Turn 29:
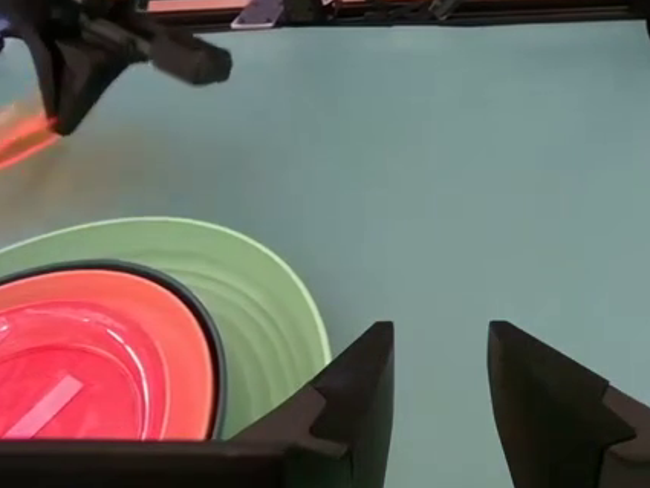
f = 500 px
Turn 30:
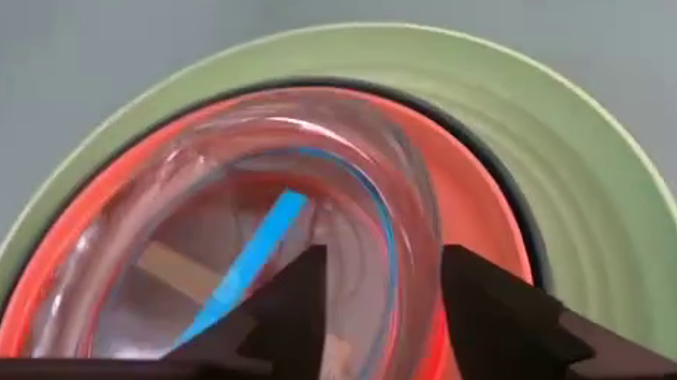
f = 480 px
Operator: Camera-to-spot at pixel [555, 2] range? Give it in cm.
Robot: 27.8 centimeters.
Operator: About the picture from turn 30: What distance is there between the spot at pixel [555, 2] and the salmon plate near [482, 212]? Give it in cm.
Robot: 17.8 centimeters.
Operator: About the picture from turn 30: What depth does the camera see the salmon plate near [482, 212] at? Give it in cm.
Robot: 17.1 centimeters.
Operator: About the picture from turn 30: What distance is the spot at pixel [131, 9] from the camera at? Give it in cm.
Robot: 37.2 centimeters.
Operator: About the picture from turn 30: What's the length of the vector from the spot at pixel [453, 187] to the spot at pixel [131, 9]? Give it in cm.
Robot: 31.5 centimeters.
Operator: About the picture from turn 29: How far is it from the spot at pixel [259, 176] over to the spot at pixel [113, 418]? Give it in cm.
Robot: 20.4 centimeters.
